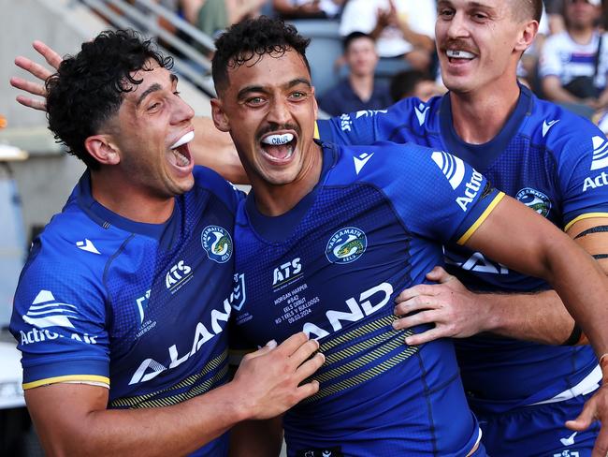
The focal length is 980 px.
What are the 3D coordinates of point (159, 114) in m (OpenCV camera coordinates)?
(-0.51, -0.40, 3.49)

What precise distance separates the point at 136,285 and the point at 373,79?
566cm

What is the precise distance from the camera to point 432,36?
29.3ft

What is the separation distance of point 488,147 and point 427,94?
13.0 ft

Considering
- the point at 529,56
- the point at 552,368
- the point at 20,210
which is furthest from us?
the point at 529,56

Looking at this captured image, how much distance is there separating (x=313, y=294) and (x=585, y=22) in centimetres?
591

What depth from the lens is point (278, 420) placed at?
3932 mm

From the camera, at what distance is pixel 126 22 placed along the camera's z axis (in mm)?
9375

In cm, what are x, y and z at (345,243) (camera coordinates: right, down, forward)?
(14, 5, 335)

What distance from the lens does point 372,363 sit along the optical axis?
10.9ft

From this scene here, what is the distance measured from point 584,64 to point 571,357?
201 inches

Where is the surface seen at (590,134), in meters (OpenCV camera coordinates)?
(1.07, -0.35, 3.65)

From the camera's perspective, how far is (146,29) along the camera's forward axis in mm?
9172

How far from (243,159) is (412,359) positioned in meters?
0.94

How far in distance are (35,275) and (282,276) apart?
82cm

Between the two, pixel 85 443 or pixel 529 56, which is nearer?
pixel 85 443

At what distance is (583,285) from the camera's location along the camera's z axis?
3129 millimetres

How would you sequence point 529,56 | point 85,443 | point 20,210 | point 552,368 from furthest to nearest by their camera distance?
point 529,56, point 20,210, point 552,368, point 85,443

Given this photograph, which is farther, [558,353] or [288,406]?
[558,353]

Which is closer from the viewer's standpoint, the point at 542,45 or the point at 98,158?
the point at 98,158

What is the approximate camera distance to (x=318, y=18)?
9.06 metres

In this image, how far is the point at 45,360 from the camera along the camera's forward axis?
3.08m

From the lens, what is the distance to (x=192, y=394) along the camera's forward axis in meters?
3.44
